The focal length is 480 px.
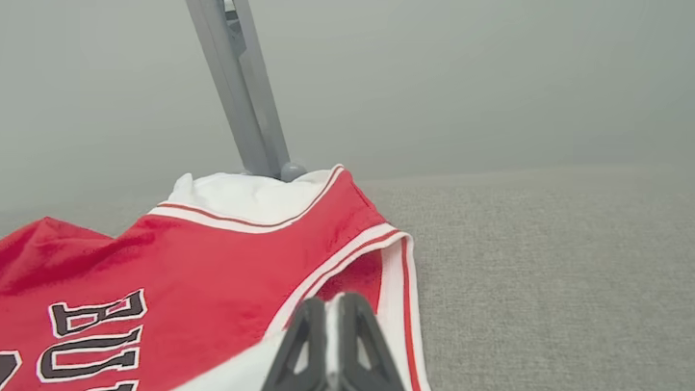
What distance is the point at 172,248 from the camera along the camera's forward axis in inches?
11.66

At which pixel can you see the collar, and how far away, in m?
[271, 225], 0.315 m

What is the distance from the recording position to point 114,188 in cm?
77.0

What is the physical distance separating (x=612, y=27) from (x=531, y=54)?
8.0 centimetres

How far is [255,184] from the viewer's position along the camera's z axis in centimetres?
36.4

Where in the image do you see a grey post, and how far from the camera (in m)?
(221,28), 0.617 m

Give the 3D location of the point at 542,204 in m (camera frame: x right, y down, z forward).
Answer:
(0.126, 0.007, 0.316)

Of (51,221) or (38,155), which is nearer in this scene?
(51,221)

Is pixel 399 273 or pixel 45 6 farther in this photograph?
pixel 45 6

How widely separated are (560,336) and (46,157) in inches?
31.87

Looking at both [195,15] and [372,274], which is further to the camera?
[195,15]

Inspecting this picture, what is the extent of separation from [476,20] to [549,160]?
0.194 m

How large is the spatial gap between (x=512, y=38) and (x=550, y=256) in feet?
1.186

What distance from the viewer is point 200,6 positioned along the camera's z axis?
60.4 centimetres

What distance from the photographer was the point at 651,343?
0.670 ft

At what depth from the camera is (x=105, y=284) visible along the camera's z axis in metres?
0.284

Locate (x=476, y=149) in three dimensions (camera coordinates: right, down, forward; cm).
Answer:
(16.5, -5.7, 63.3)

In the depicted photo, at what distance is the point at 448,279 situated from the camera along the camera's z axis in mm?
258

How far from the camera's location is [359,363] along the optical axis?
81mm
